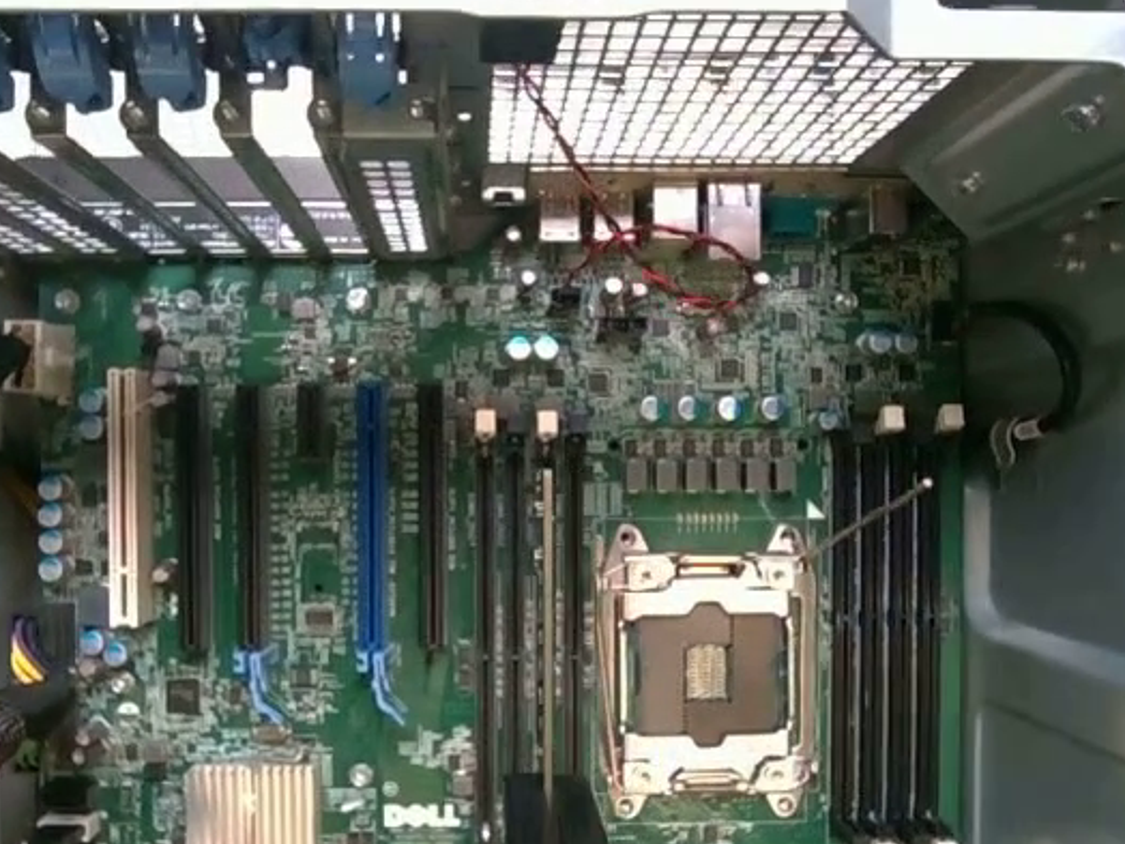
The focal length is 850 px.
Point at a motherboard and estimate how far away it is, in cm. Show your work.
Position in the image: (404, 535)
Opposite edges: (39, 570), (958, 563)
Size in pixels = √((958 - 39)² + (570 - 563)²) = 919 px
True size ≈ 32.0 cm
Depth = focal length × true size / size in pixels = 850 × 32.0 / 919 = 29.6 cm
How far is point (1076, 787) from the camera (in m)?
0.246
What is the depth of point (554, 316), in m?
0.297
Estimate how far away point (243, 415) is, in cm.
29.0
